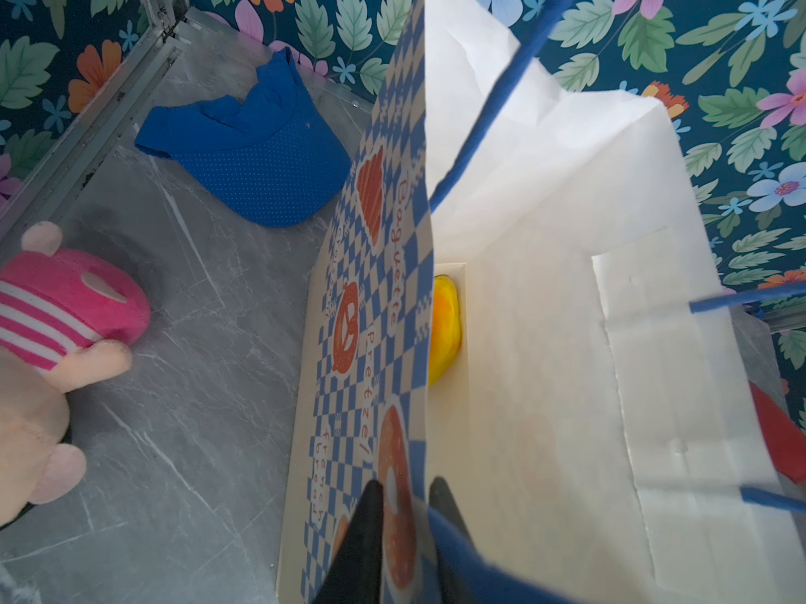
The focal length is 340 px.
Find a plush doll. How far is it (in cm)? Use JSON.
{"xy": [40, 336], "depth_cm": 21.9}
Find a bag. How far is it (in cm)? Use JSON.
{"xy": [587, 431], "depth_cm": 18.6}
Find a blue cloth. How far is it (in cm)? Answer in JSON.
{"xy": [261, 149], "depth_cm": 34.7}
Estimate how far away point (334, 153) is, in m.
0.399
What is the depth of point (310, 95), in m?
0.442
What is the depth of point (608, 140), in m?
0.185
